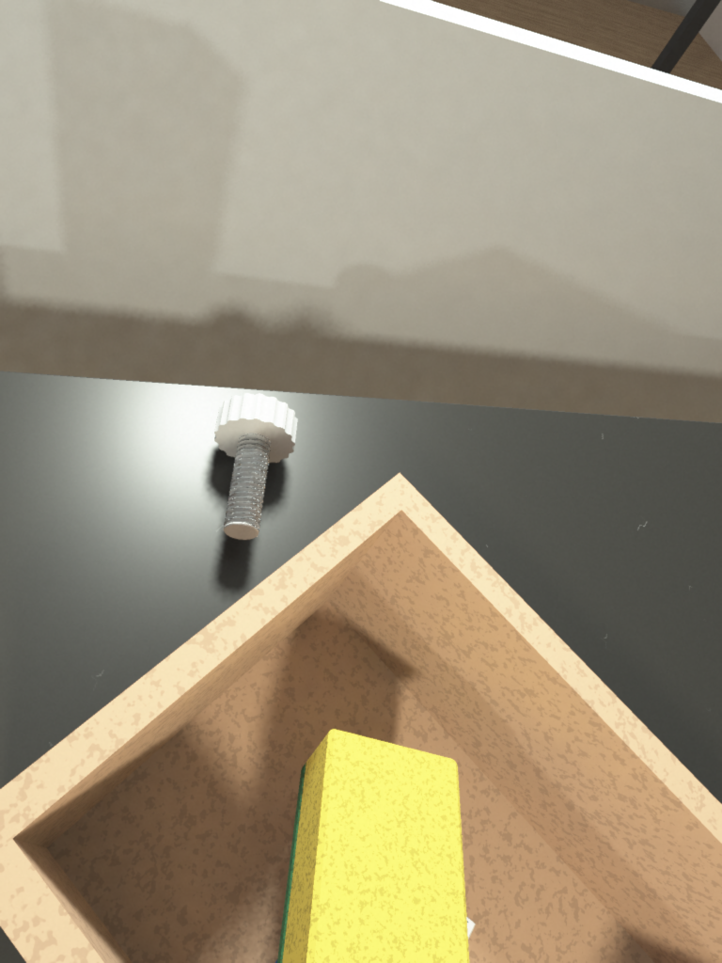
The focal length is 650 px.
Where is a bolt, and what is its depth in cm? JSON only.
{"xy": [253, 442], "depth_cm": 37.6}
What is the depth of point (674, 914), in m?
0.298
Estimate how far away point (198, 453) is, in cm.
39.8
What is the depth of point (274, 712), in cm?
33.5
